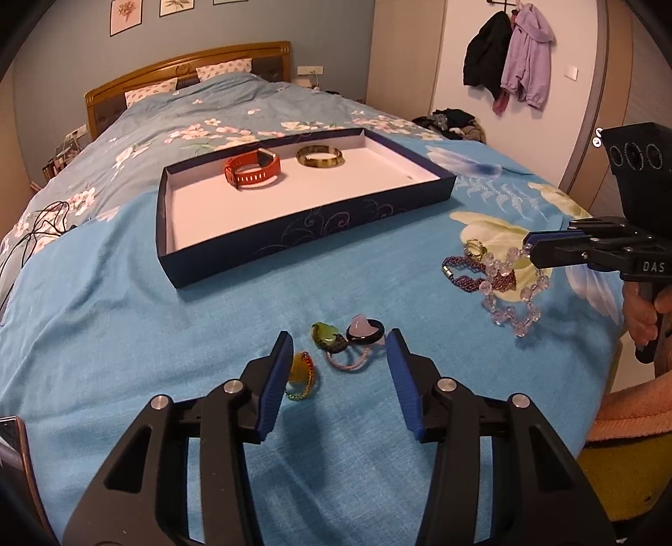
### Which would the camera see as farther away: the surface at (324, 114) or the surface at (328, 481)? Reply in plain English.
My answer is the surface at (324, 114).

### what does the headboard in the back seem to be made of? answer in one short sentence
its frame seems to be made of wood.

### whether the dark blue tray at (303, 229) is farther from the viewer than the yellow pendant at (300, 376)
yes

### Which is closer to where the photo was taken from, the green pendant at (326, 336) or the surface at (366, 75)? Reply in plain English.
The green pendant at (326, 336) sits closer.

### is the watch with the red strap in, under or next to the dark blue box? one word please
in

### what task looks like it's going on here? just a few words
sorting jewelry and accessories

